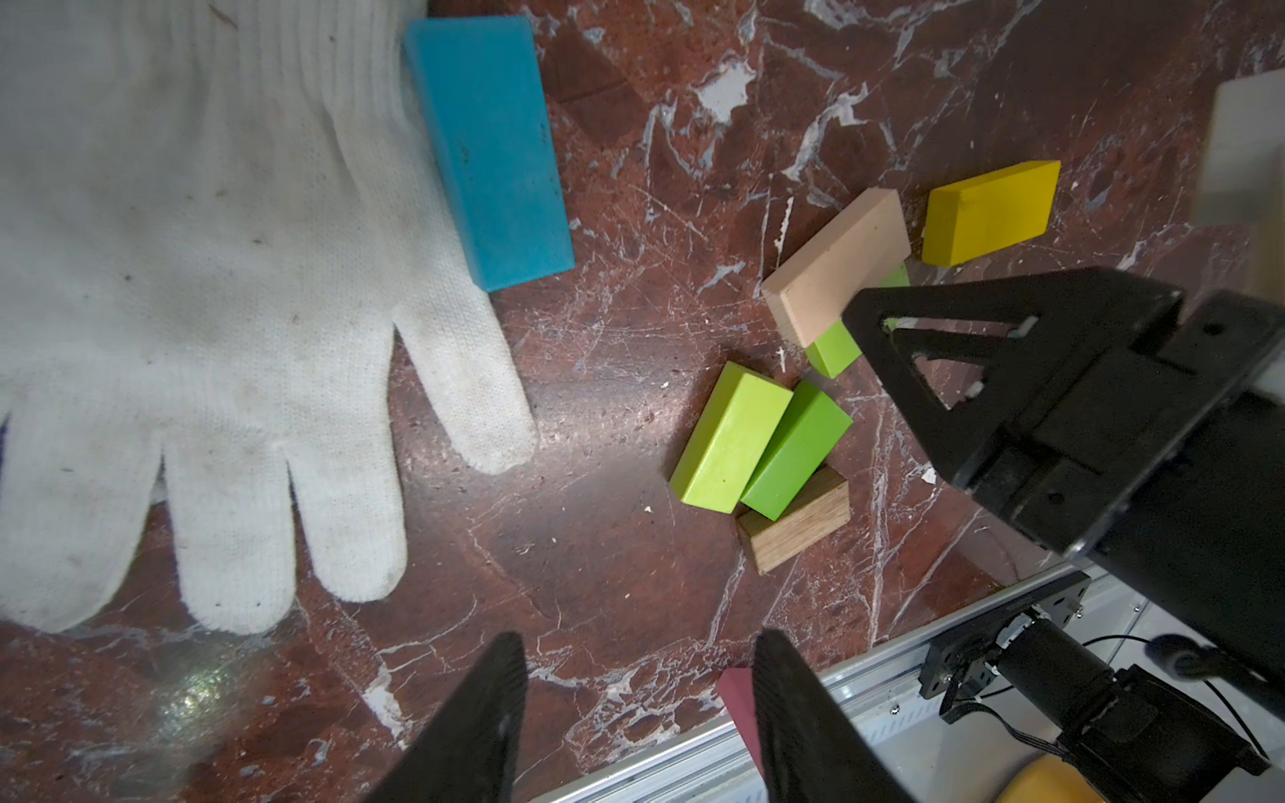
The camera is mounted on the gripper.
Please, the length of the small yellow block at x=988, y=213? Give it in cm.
6.3 cm
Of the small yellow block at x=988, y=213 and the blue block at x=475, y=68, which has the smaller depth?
The blue block
